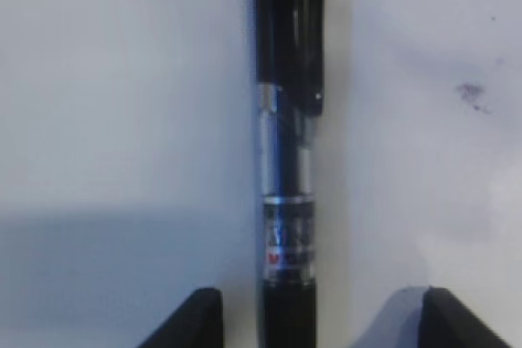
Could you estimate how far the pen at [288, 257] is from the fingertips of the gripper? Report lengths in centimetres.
approx. 2.2 cm
